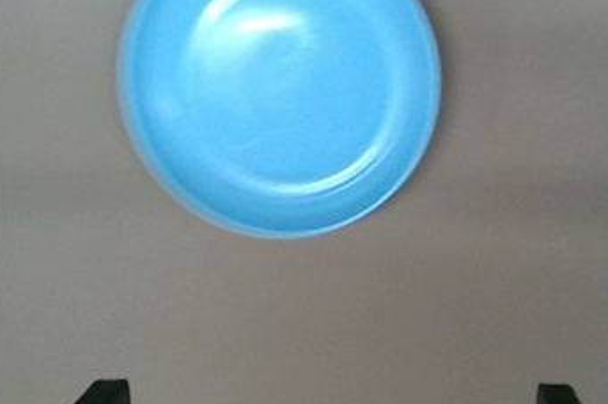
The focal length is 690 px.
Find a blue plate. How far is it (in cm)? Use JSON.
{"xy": [282, 73], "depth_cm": 44.9}
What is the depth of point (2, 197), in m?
0.479
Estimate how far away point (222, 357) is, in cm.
49.9
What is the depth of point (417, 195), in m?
0.467
